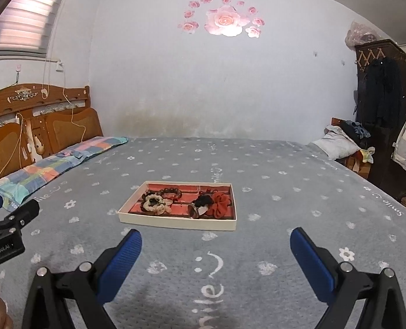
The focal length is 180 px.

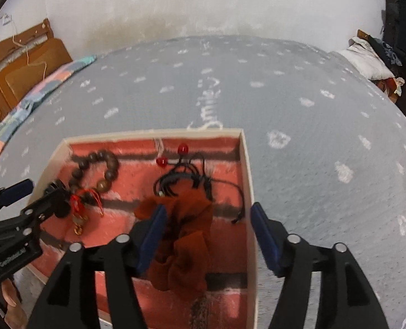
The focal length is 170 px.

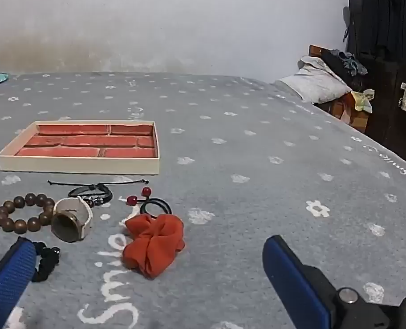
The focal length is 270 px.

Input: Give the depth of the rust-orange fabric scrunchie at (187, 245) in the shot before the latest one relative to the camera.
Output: Close to 11.2 centimetres.
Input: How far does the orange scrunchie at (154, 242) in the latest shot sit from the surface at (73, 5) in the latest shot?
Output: I get 175.3 centimetres.
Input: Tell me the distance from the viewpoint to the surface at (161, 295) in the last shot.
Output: Somewhere near 26.7 centimetres.
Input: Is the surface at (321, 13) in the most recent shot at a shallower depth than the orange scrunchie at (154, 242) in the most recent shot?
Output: no
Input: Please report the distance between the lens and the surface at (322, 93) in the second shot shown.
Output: Roughly 36.2 centimetres from the viewpoint.
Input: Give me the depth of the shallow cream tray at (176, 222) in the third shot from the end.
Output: About 44.5 centimetres from the camera.
